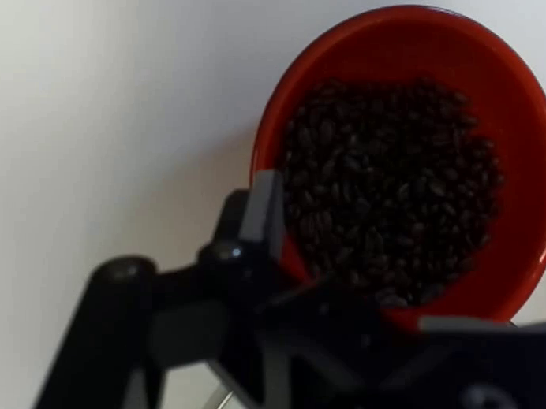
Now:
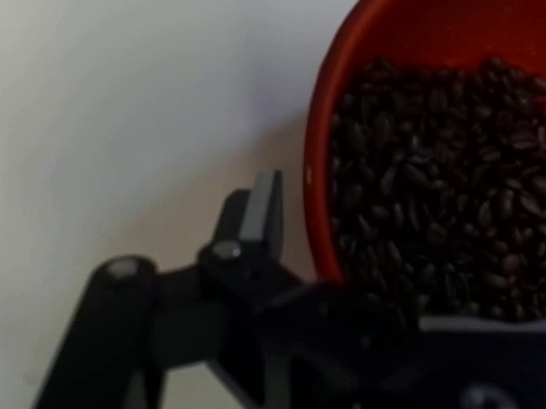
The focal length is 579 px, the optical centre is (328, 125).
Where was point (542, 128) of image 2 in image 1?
[457, 130]
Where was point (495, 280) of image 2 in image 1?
[404, 240]
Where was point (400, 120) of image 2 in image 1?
[342, 125]
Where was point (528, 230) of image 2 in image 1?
[435, 206]
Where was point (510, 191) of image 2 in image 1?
[424, 177]
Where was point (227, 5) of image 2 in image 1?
[223, 33]
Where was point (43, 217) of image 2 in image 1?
[94, 181]
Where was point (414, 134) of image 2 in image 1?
[353, 133]
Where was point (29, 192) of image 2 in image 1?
[85, 165]
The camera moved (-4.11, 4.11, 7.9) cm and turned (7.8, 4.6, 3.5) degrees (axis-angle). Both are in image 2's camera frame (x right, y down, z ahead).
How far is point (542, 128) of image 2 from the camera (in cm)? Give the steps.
Same point in image 1: (457, 130)
Lens distortion: small
With the camera's turn undone = (457, 130) rotated by (-7.8, -4.6, -3.5) degrees = (412, 202)
Shift in x = 412 - 542 = -130 px
Pixels from centre = 412 - 328 = 84 px
Depth = (focal length * move right - pixels from centre * move ahead) / shift = (579 * (-4.11) - 84 * 7.9) / (-130) = (-2379.69 - 663.6) / (-130) = -3043.29 / (-130) = 23.4 cm
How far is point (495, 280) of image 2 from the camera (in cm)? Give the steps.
Same point in image 1: (404, 240)
Lens distortion: small
With the camera's turn undone = (404, 240) rotated by (-7.8, -4.6, -3.5) degrees = (368, 320)
Shift in x = 368 - 495 = -127 px
Pixels from centre = 368 - 328 = 40 px
Depth = (focal length * move right - pixels from centre * move ahead) / shift = (579 * (-4.11) - 40 * 7.9) / (-127) = (-2379.69 - 316) / (-127) = -2695.69 / (-127) = 21.2 cm
